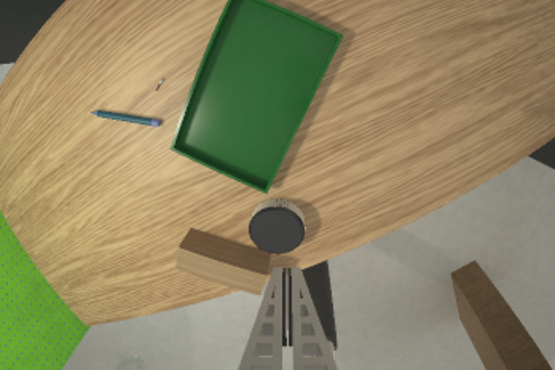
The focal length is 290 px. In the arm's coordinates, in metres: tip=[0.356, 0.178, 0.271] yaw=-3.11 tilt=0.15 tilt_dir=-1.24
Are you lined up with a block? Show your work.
Block: at (224, 262)
Where the gripper would land: (296, 135)
Error right in the picture ≈ -0.107 m
Error up in the picture ≈ -0.182 m
Picture right, in the arm's axes = (cos(yaw), sin(yaw)) = (cos(-3.11), sin(-3.11)) = (-1.000, -0.032)
Picture up, in the arm's axes = (-sin(yaw), cos(yaw)) = (0.032, -1.000)
Move = error right × picture right + error up × picture up = -0.107 × (-1.000, -0.032) + (-0.182) × (0.032, -1.000) = (0.101, 0.185) m
Goal = tip + move = (0.356, 0.178) + (0.101, 0.185) = (0.457, 0.363) m
Length of the move = √(0.101² + 0.185²) = 0.211 m
Lined up (within 0.02 m)? 0.211 ≥ 0.02, so no
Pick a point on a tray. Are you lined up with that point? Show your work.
Tray: at (252, 90)
Where the gripper would land: (296, 135)
Error right in the picture ≈ -0.060 m
Error up in the picture ≈ 0.065 m
Picture right, in the arm's axes = (cos(yaw), sin(yaw)) = (cos(-3.11), sin(-3.11)) = (-1.000, -0.032)
Picture up, in the arm's axes = (-sin(yaw), cos(yaw)) = (0.032, -1.000)
Move = error right × picture right + error up × picture up = -0.060 × (-1.000, -0.032) + 0.065 × (0.032, -1.000) = (0.062, -0.063) m
Goal = tip + move = (0.356, 0.178) + (0.062, -0.063) = (0.418, 0.115) m
Length of the move = √(0.062² + (-0.063)²) = 0.088 m
Lined up (within 0.02 m)? 0.088 ≥ 0.02, so no
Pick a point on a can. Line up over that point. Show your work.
Can: at (276, 227)
Where the gripper would land: (296, 135)
Error right in the picture ≈ -0.027 m
Error up in the picture ≈ -0.129 m
Picture right, in the arm's axes = (cos(yaw), sin(yaw)) = (cos(-3.11), sin(-3.11)) = (-1.000, -0.032)
Picture up, in the arm's axes = (-sin(yaw), cos(yaw)) = (0.032, -1.000)
Move = error right × picture right + error up × picture up = -0.027 × (-1.000, -0.032) + (-0.129) × (0.032, -1.000) = (0.023, 0.130) m
Goal = tip + move = (0.356, 0.178) + (0.023, 0.130) = (0.379, 0.308) m
Length of the move = √(0.023² + 0.130²) = 0.132 m
Lined up already (within 0.02 m)? 0.132 ≥ 0.02, so no
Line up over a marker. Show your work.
Marker: at (128, 118)
Where the gripper would land: (296, 135)
Error right in the picture ≈ -0.259 m
Error up in the picture ≈ 0.031 m
Picture right, in the arm's axes = (cos(yaw), sin(yaw)) = (cos(-3.11), sin(-3.11)) = (-1.000, -0.032)
Picture up, in the arm's axes = (-sin(yaw), cos(yaw)) = (0.032, -1.000)
Move = error right × picture right + error up × picture up = -0.259 × (-1.000, -0.032) + 0.031 × (0.032, -1.000) = (0.260, -0.023) m
Goal = tip + move = (0.356, 0.178) + (0.260, -0.023) = (0.616, 0.155) m
Length of the move = √(0.260² + (-0.023)²) = 0.261 m
Lined up already (within 0.02 m)? 0.261 ≥ 0.02, so no
